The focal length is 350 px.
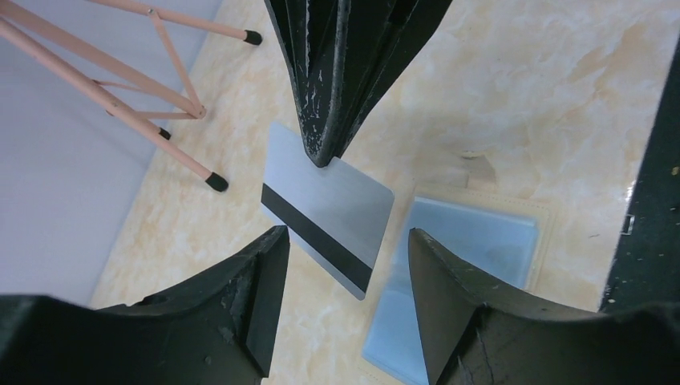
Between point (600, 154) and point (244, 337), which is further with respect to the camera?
point (600, 154)

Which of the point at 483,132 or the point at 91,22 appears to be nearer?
the point at 483,132

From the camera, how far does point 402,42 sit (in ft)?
0.40

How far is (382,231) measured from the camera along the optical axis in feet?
0.46

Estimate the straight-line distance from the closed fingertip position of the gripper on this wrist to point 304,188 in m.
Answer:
0.03

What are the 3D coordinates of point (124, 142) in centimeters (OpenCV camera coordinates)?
(-40.2, -9.1, 62.4)

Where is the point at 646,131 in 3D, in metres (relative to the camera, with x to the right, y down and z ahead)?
(0.183, -0.037, 0.209)

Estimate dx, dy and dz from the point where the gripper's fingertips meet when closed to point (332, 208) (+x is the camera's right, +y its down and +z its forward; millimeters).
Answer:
(-6, -12, 3)

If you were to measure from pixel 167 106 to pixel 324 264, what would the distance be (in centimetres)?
57.2

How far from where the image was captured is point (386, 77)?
13.2cm

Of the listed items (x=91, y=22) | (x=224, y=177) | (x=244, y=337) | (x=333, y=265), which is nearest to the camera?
(x=244, y=337)

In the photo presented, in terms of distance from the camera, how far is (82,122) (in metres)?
0.57

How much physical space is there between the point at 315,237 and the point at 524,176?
0.17m

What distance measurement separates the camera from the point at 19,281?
1.811 ft

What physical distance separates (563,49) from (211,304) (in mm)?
293

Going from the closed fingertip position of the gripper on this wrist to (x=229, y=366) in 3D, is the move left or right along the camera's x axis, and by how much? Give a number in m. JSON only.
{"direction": "left", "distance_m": 0.026}

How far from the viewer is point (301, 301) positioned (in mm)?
330

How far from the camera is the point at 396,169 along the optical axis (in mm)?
311

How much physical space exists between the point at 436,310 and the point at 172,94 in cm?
51.5

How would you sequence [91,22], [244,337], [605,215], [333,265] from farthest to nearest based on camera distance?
[91,22] > [605,215] > [333,265] > [244,337]

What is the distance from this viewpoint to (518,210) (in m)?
0.23

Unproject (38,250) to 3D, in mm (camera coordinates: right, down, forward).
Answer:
(-504, 95, 563)

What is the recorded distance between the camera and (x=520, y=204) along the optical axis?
23.7 centimetres

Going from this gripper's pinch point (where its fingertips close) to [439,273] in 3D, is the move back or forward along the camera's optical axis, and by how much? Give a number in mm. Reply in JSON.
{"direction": "back", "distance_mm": 52}

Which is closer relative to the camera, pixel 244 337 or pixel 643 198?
pixel 244 337

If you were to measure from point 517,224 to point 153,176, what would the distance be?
2.014 feet

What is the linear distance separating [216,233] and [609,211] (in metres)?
0.41
